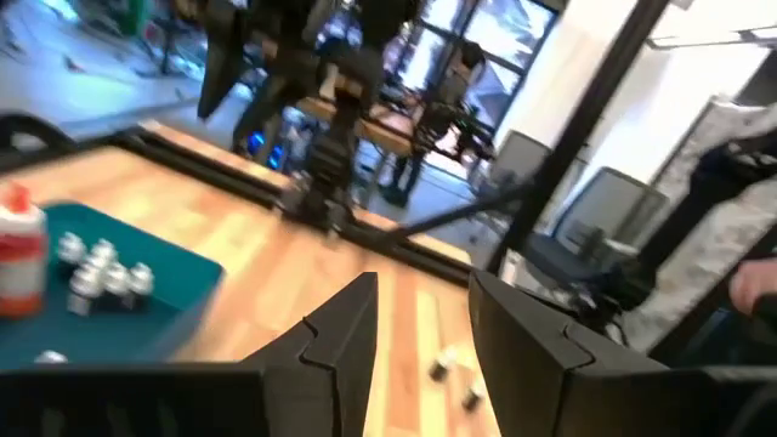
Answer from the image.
Along the line the hand is pointing, how far ahead of the fingertips does the smooth teal tray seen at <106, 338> lie (m)? Number only.
0.202
In the wrist view, how should the gripper be shifted to sit in line with the smooth teal tray (m)? Number only. Count right and down as positive.
(-0.273, 0.167)
Please say distance from gripper finger tip until the small bottle seen at <22, 217>. Give it in m. Number only.
0.364
